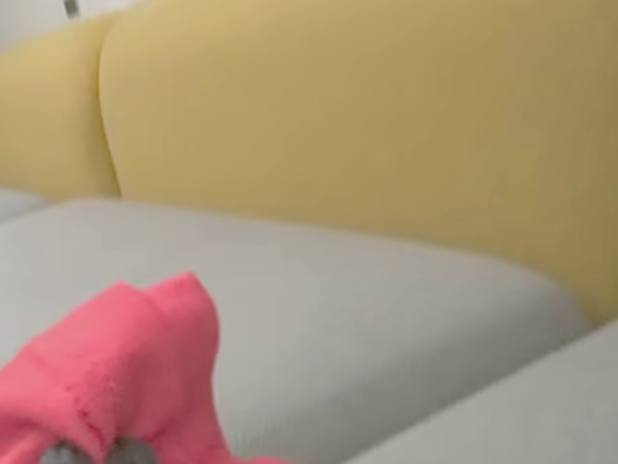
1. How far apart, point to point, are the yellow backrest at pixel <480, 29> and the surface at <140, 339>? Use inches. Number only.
31.1
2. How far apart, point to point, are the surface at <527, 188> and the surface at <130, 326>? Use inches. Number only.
30.4
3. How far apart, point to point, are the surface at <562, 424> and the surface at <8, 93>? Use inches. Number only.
70.3
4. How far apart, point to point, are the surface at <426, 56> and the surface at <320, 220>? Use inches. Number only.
10.9
